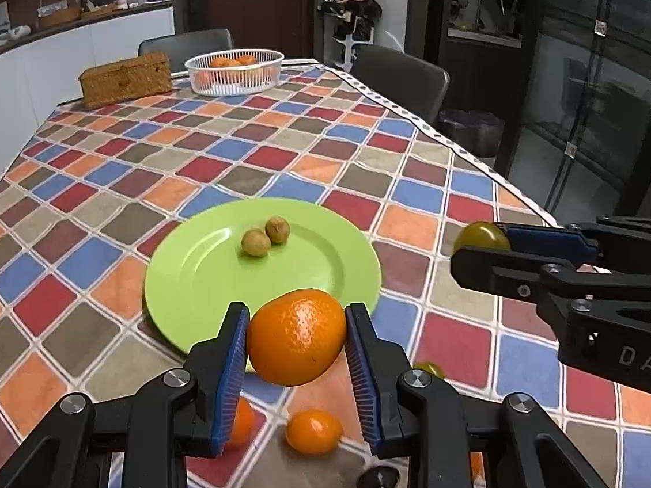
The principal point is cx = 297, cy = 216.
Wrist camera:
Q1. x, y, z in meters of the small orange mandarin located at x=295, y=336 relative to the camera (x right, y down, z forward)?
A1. (0.000, 0.033, 0.099)

